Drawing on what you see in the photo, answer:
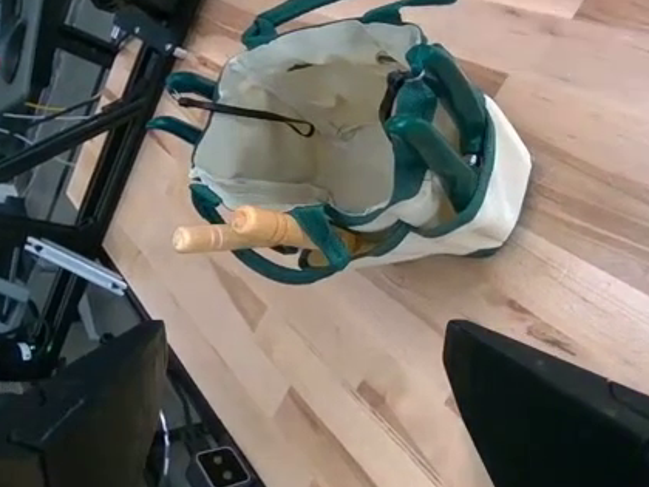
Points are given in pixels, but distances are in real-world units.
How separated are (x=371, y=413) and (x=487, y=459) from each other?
1.068 feet

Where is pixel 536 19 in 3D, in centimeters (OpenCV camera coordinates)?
(14.6, -15.5, 36.8)

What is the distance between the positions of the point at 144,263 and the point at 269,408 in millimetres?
293

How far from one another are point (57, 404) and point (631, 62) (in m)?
0.369

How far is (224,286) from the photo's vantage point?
0.539 m

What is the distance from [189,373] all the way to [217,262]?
13.3cm

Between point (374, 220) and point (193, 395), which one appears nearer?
point (374, 220)

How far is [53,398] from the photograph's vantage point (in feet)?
0.213

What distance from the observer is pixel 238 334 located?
0.516 metres

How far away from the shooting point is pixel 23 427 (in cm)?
5.7

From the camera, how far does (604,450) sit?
0.068 m

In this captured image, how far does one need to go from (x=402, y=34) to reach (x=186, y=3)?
0.481m

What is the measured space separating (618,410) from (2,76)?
45.29 inches

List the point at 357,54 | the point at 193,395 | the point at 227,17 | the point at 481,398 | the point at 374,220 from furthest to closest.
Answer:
the point at 227,17 > the point at 193,395 > the point at 357,54 > the point at 374,220 > the point at 481,398

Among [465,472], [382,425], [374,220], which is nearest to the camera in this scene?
[374,220]

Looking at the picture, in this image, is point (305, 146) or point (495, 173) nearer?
point (495, 173)

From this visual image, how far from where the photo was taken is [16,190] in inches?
134.38

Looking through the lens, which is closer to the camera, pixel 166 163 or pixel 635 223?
pixel 635 223

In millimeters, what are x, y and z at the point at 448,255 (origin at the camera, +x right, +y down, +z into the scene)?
(91, 9, 385)

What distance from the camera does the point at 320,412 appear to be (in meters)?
0.437

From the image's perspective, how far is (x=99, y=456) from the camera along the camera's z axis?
0.068 meters

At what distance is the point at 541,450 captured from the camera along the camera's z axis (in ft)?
0.261

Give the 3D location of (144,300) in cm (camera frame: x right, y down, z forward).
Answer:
(-24.0, 7.6, 64.2)
